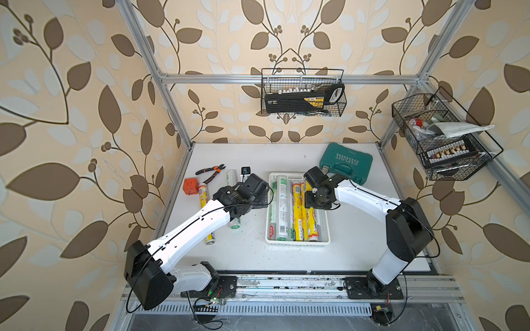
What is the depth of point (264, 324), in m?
0.689
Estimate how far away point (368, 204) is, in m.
0.538
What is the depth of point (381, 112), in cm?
109.3
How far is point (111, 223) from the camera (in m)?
0.689
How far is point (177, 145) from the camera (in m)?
1.157
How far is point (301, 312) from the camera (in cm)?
71.1
